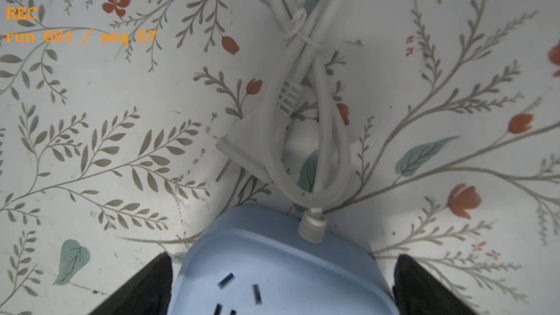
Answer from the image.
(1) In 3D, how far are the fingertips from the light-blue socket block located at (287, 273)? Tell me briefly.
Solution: Estimated at 6 mm.
